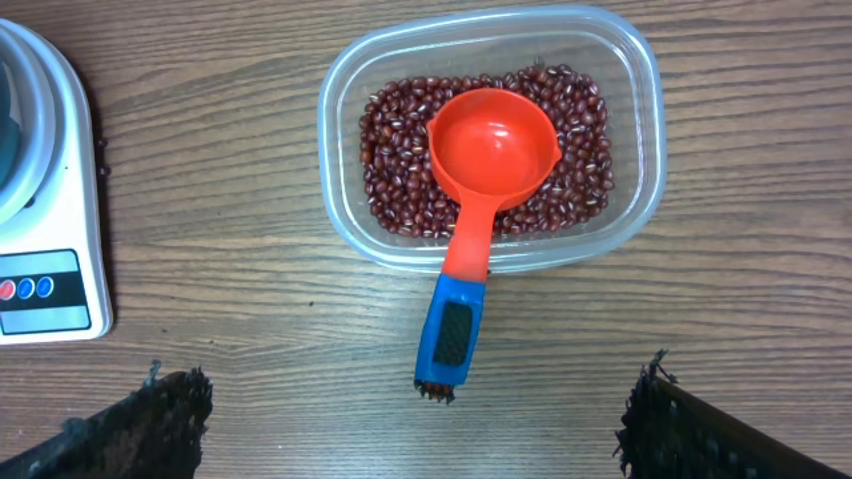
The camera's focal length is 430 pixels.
**TCP to the orange scoop located at (491, 144), side/vertical/depth components?**
3.6 cm right, then 2.0 cm up, then 16.1 cm forward

